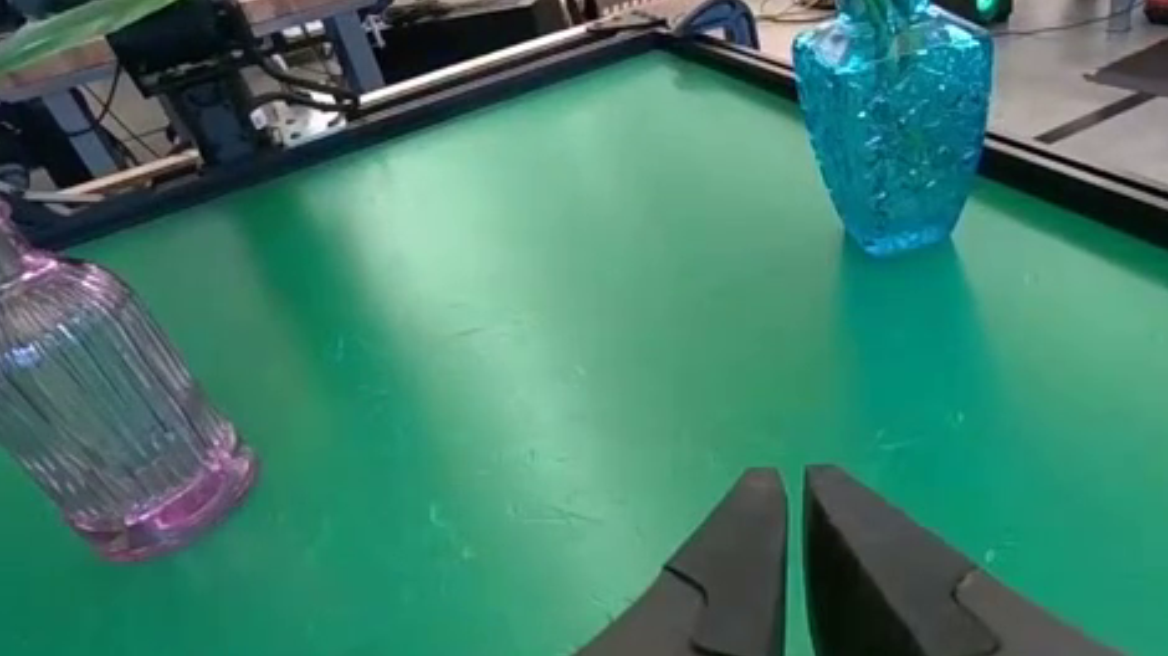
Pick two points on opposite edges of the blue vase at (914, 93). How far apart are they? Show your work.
Real span ≈ 8.3 cm
Endpoints: (798, 93), (990, 93)
Span in pixels = 990 - 798 = 192 px
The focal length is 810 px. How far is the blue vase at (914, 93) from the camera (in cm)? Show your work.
Depth = focal length × real span / span in pixels = 810 × 8.3 / 192 = 35.0 cm
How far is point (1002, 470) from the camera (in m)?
0.266
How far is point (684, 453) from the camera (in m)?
0.299
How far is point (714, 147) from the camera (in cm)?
53.3
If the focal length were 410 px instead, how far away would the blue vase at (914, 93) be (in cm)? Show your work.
Depth = focal length × real span / span in pixels = 410 × 8.3 / 192 = 17.7 cm
